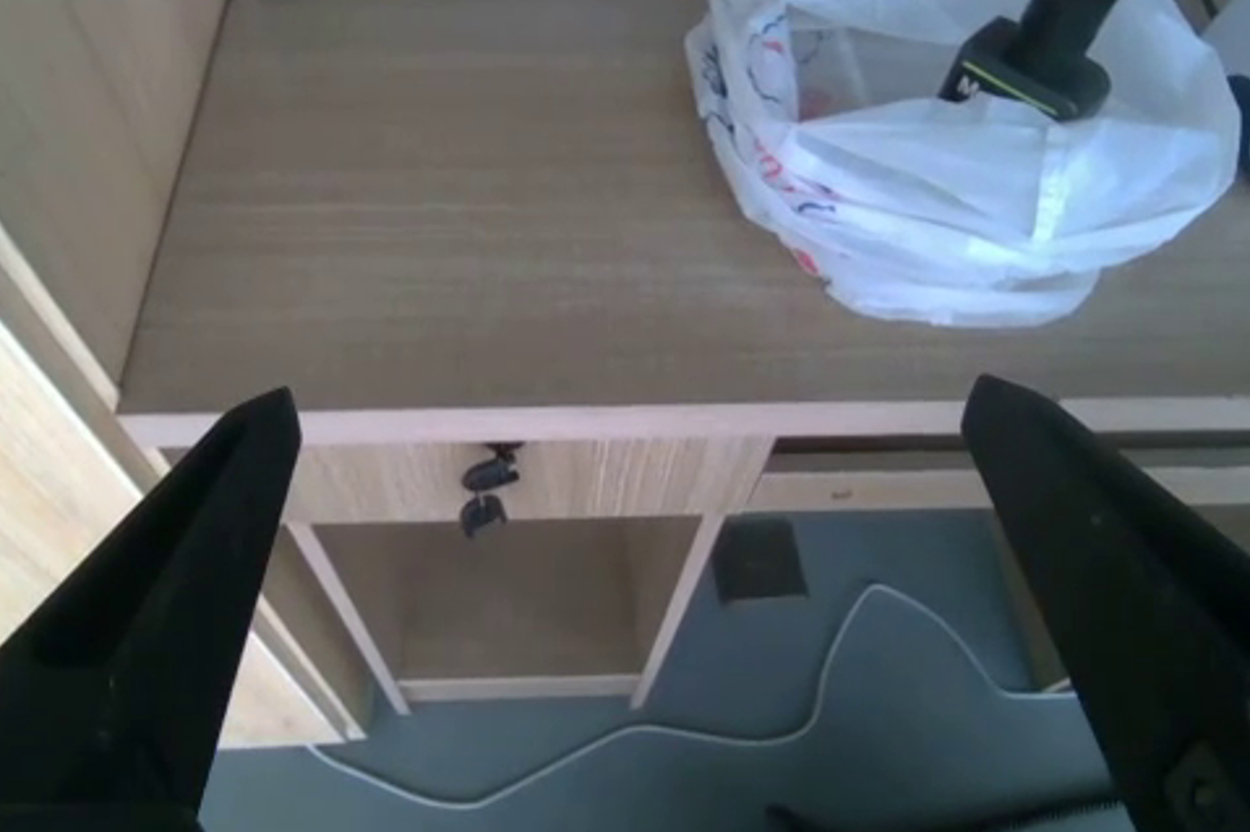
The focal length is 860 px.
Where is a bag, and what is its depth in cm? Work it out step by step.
Location: (956, 209)
Opposite edges: (713, 144), (1238, 144)
Apparent span = 1238 - 713 = 525 px
Actual span ≈ 23.9 cm
Distance = focal length · actual span / apparent span = 860 · 23.9 / 525 = 39.2 cm
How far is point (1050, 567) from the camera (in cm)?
10.5
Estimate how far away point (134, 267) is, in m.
0.398
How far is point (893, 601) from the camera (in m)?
1.077
